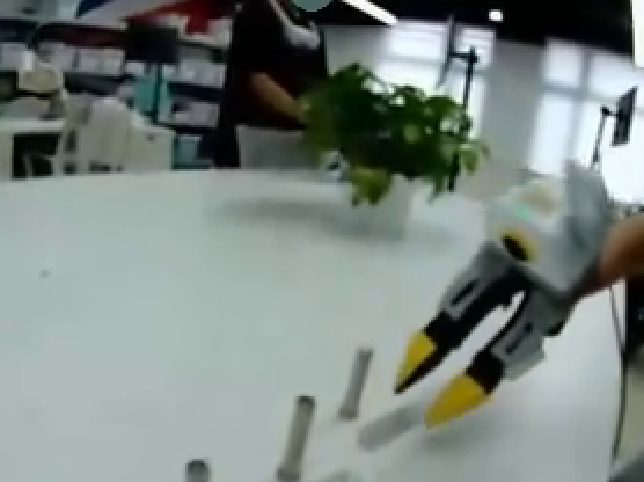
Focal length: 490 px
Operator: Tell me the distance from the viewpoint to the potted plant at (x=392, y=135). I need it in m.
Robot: Its depth is about 0.925 meters.
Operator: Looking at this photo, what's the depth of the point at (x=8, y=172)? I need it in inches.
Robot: It's 92.5 inches away.
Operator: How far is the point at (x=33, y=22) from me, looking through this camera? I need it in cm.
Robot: The point at (x=33, y=22) sits about 392.8 centimeters away.
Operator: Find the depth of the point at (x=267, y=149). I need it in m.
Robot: About 1.612 meters.
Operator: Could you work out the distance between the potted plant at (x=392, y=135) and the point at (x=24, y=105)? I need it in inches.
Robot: About 117.7 inches.
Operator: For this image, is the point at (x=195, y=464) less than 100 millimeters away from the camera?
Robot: No
